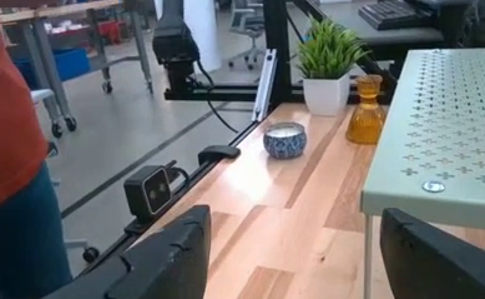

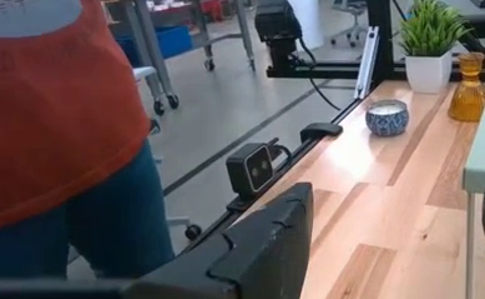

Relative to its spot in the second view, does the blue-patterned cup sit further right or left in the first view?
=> left
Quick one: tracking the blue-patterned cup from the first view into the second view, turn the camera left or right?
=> right
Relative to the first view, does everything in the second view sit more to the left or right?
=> right
